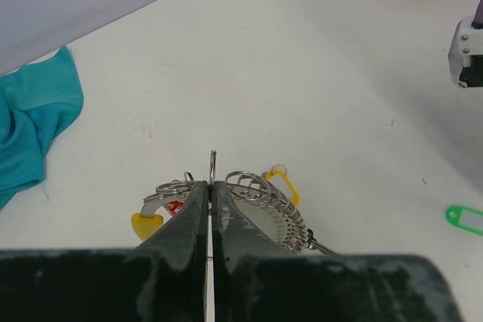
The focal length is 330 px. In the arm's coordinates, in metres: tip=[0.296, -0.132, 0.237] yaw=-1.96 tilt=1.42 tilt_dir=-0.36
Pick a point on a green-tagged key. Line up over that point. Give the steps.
Green-tagged key: pixel (467, 218)
Spot straight below the gripper: (259, 272)
Error right in the picture ≈ 0.203 m
Error up in the picture ≈ 0.038 m
Picture right, in the arm's axes = (cos(yaw), sin(yaw)) = (cos(-1.96), sin(-1.96)) = (-0.379, -0.925)
Picture up, in the arm's axes = (-sin(yaw), cos(yaw)) = (0.925, -0.379)
Move = error right × picture right + error up × picture up = 0.203 × (-0.379, -0.925) + 0.038 × (0.925, -0.379) = (-0.042, -0.202) m
Goal = tip + move = (0.296, -0.132) + (-0.042, -0.202) = (0.254, -0.334) m
Distance to move = √((-0.042)² + (-0.202)²) = 0.206 m
Lined up already (within 0.02 m)? 0.206 ≥ 0.02, so no
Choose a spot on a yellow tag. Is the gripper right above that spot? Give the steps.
Yellow tag: pixel (277, 177)
Spot straight below the gripper: (259, 272)
Error right in the picture ≈ 0.028 m
Error up in the picture ≈ 0.098 m
Picture right, in the arm's axes = (cos(yaw), sin(yaw)) = (cos(-1.96), sin(-1.96)) = (-0.379, -0.925)
Picture up, in the arm's axes = (-sin(yaw), cos(yaw)) = (0.925, -0.379)
Move = error right × picture right + error up × picture up = 0.028 × (-0.379, -0.925) + 0.098 × (0.925, -0.379) = (0.080, -0.063) m
Goal = tip + move = (0.296, -0.132) + (0.080, -0.063) = (0.376, -0.195) m
Distance to move = √(0.080² + (-0.063)²) = 0.102 m
Lined up (within 0.02 m)? 0.102 ≥ 0.02, so no
